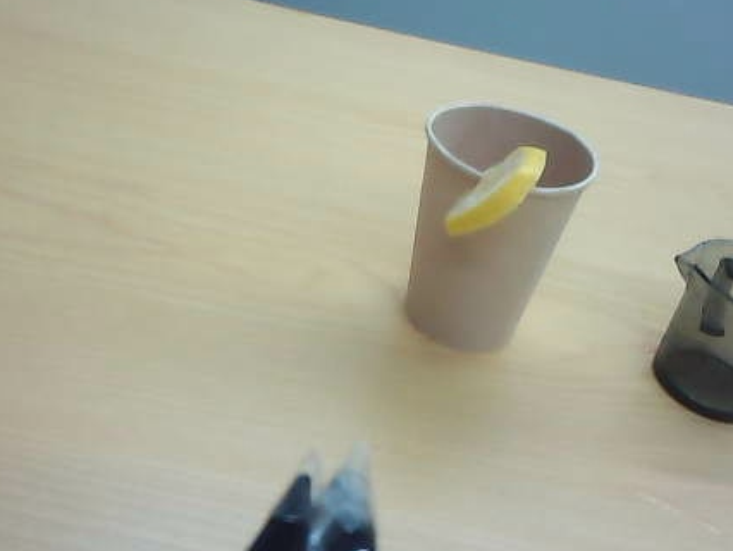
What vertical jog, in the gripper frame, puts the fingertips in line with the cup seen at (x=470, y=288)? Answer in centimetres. Down: 11.3 cm
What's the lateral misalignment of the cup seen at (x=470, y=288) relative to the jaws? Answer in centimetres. Right: 3.9 cm
